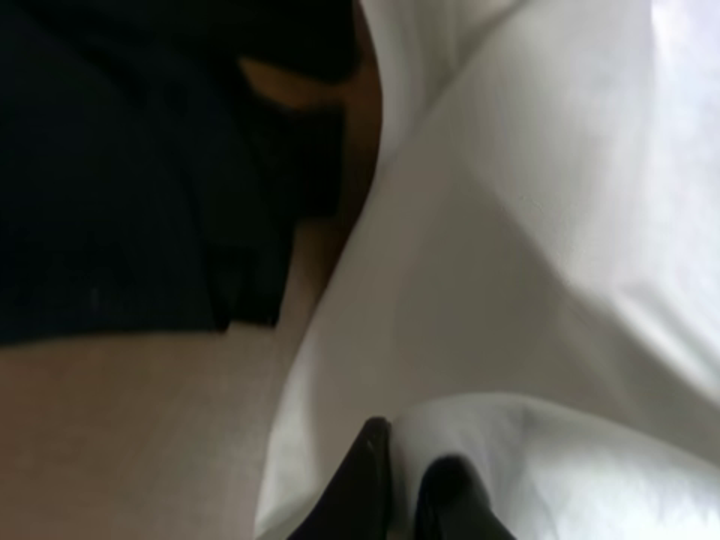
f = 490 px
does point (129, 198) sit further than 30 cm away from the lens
no
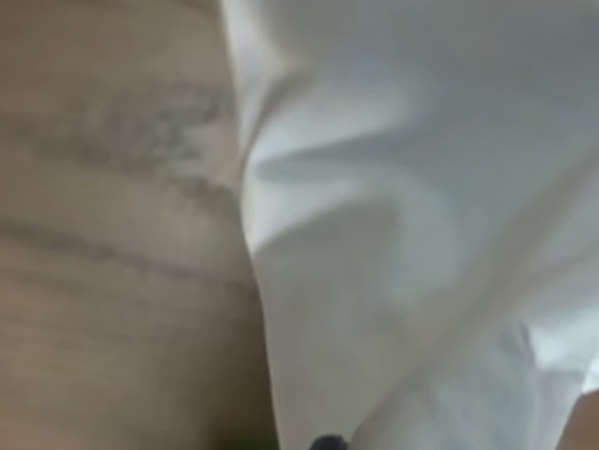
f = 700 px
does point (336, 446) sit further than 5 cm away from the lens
yes
